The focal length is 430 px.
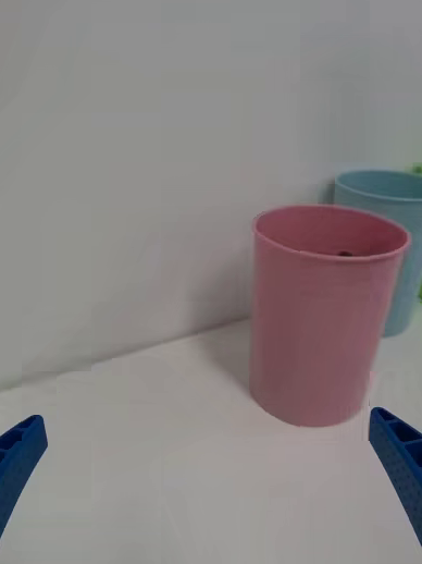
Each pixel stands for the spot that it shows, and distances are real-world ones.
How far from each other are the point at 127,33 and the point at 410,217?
1.358 feet

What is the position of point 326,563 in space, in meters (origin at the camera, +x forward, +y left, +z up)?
(0.352, -0.099, -0.241)

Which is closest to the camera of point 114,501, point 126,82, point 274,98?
point 114,501

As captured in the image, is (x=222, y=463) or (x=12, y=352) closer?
(x=222, y=463)

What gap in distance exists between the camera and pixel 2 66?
43.2cm

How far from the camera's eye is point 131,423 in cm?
51.2

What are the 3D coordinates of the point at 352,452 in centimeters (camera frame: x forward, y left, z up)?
(46.7, -15.9, -19.1)

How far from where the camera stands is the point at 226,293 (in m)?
0.67

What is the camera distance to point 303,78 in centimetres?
59.0

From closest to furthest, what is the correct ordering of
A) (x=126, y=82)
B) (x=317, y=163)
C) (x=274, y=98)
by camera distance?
(x=126, y=82)
(x=274, y=98)
(x=317, y=163)

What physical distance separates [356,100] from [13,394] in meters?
0.64

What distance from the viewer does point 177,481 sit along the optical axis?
43.6 centimetres

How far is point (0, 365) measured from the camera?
0.55 meters

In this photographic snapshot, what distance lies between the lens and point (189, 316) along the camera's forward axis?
659mm

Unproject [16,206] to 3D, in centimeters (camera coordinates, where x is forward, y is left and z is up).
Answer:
(48.5, 21.9, 8.5)

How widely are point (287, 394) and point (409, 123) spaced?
20.00 inches

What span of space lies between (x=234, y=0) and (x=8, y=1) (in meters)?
0.25

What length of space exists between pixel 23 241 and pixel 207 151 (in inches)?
10.04

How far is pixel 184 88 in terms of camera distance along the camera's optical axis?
0.52 m

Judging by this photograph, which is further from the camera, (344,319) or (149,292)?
(149,292)

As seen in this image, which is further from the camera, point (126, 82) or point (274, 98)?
point (274, 98)

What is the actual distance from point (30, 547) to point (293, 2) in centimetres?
66.5

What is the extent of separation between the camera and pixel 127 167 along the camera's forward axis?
20.71 inches
